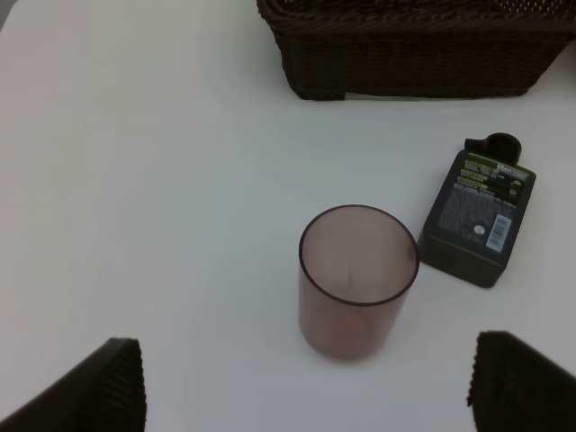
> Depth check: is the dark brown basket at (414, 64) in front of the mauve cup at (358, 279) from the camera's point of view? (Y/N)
N.
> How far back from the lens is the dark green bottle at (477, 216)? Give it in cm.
About 39.6 centimetres.
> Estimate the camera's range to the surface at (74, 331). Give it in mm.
About 371 millimetres.
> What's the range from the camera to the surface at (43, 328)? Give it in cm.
About 37.1 centimetres.
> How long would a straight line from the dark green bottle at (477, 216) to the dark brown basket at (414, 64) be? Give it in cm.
About 15.1 centimetres.
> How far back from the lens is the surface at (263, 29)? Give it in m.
About 0.579 metres.
